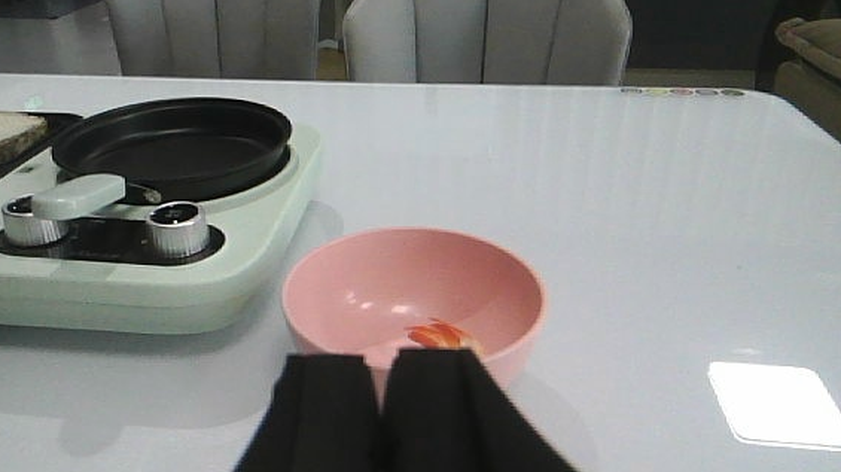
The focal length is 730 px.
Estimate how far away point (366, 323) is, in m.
0.414
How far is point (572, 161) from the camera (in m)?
0.673
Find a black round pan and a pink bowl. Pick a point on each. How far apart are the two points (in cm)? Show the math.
Black round pan: pixel (200, 148), depth ≈ 55.9 cm
Pink bowl: pixel (362, 289), depth ≈ 41.9 cm
Difference across the image ≈ 15.5 cm
Depth difference = 55.9 - 41.9 = 14.0 cm
Straight-line distance = √(difference across the image² + depth difference²) = √(15.5² + 14.0²) = 20.9 cm
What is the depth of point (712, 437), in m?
0.356
